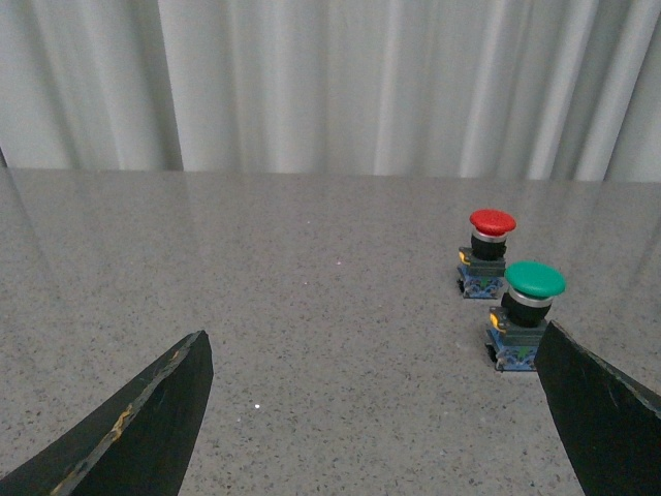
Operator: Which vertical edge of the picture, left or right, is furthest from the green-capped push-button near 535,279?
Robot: Left.
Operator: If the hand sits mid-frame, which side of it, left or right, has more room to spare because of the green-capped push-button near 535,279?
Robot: Left.
